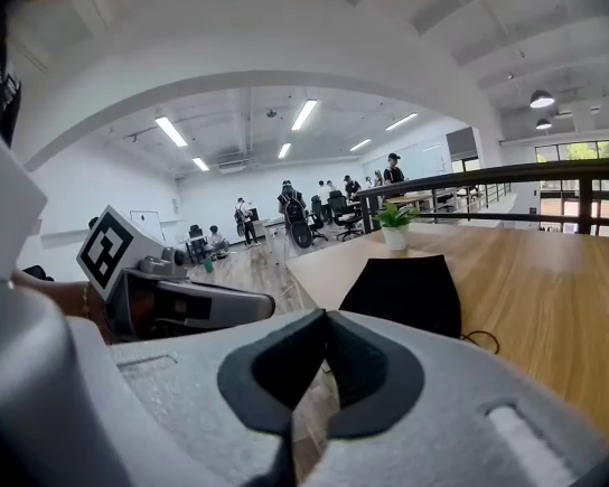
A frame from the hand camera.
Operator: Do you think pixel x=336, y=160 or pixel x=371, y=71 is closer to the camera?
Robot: The closer one is pixel x=371, y=71.
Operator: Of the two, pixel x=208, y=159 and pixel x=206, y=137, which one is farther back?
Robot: Pixel x=208, y=159 is the farther one.
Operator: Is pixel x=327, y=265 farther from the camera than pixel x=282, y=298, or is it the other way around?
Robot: Pixel x=282, y=298 lies farther out.
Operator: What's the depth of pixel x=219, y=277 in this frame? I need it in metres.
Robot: The camera is 3.23 metres from pixel x=219, y=277.
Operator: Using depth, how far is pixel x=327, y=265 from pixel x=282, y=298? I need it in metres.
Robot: It's about 1.57 metres.
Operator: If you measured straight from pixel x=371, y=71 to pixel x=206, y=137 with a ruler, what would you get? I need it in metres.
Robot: Around 4.18 metres, point to point.
